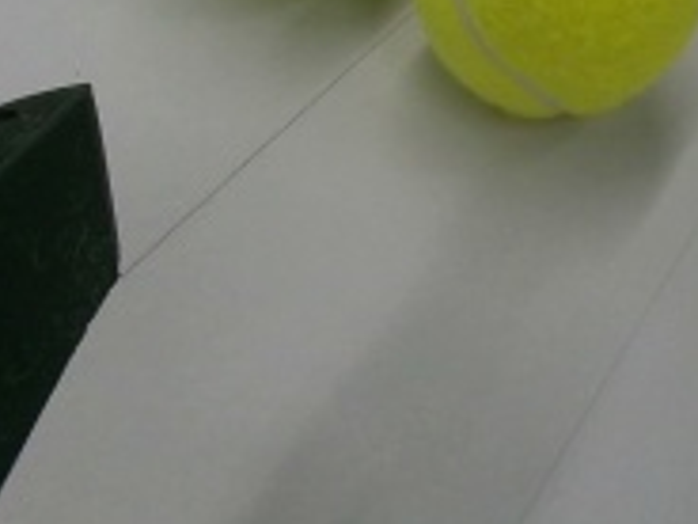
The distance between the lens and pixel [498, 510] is 0.150 meters.
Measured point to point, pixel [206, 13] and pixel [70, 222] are 0.139 meters apart.
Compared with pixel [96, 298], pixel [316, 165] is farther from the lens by 0.093 meters.
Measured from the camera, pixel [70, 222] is 0.090 meters away.
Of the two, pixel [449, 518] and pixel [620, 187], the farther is pixel [620, 187].
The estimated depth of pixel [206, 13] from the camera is 0.215 meters.
